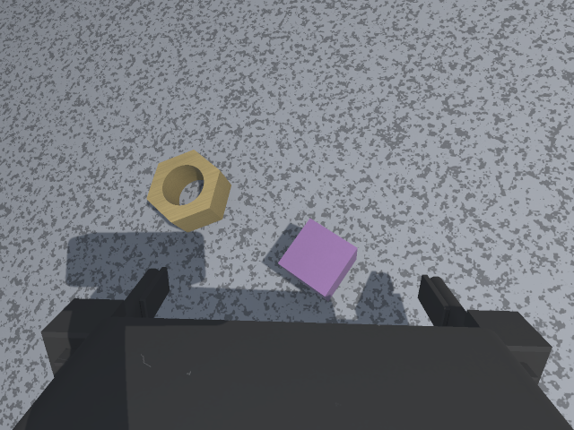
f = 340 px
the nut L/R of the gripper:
Left
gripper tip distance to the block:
21 mm
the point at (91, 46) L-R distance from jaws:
Left by 158 mm
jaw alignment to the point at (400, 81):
Right by 65 mm, up by 78 mm
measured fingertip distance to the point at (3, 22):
352 mm
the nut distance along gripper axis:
75 mm
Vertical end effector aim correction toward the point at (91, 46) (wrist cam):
Up
